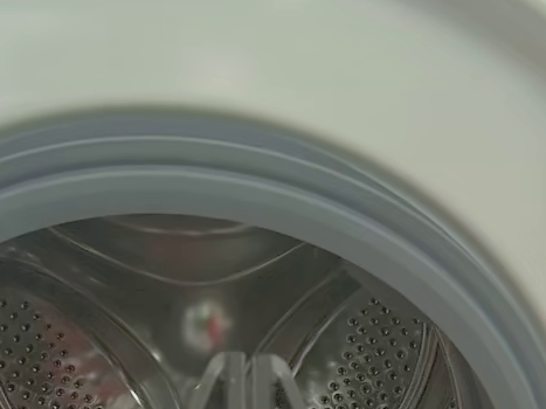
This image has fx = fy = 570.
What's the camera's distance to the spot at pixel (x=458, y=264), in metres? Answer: Approx. 0.190 metres
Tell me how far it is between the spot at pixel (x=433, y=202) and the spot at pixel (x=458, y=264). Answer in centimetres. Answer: Approx. 2.2 centimetres
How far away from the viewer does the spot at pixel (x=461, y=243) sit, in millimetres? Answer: Approx. 192 millimetres
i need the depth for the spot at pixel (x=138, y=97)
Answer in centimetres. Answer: Approx. 18.1 centimetres
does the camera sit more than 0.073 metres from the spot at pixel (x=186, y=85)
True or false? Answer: True
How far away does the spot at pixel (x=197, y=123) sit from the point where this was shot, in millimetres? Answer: Approx. 183 millimetres
